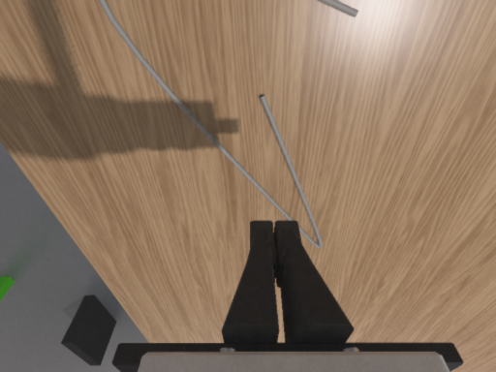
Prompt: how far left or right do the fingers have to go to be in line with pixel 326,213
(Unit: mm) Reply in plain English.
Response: For pixel 326,213: 69 mm to the right.

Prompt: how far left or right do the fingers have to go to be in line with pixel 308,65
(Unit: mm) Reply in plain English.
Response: For pixel 308,65: 29 mm to the right.

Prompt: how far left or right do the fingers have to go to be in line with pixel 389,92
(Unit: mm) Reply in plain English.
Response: For pixel 389,92: 90 mm to the right.

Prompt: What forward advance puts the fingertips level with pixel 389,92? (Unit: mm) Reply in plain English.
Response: 106 mm forward.

